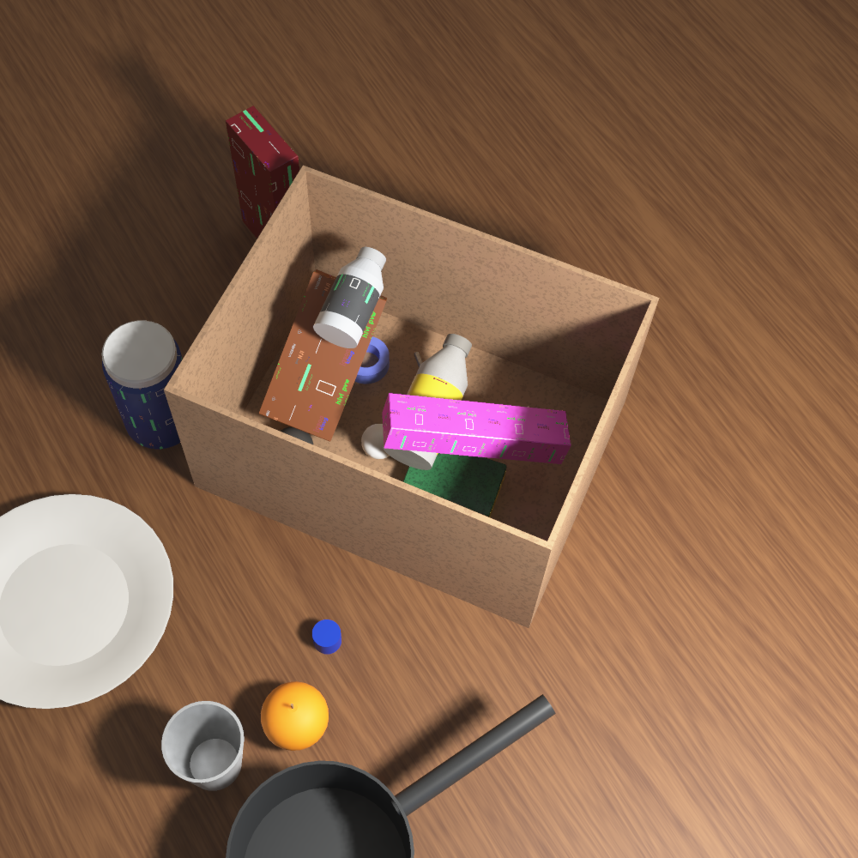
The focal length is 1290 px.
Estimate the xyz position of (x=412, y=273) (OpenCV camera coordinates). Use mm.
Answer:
(-19, -174, 1447)

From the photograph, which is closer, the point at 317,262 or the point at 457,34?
the point at 317,262

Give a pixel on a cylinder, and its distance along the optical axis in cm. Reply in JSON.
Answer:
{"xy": [327, 637], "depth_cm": 133.5}

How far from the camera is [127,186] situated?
162.6 cm

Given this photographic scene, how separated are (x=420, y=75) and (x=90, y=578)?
2.617 ft

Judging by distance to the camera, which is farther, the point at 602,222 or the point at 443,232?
the point at 602,222

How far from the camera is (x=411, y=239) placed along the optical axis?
139.2 cm

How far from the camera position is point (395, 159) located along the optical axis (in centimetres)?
165.6

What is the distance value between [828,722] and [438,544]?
44.7cm

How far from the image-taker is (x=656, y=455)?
146.9cm

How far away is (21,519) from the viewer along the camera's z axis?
139.4cm

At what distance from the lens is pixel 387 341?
1526 mm

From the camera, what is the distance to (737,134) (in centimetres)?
168.9

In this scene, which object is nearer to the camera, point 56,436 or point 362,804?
point 362,804

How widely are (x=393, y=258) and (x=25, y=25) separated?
0.691 meters

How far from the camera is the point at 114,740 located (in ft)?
4.282

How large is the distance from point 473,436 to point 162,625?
14.83 inches

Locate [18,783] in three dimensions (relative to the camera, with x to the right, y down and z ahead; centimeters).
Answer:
(-40.7, 35.2, 128.3)

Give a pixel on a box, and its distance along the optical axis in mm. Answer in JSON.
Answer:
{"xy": [259, 166], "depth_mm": 1428}
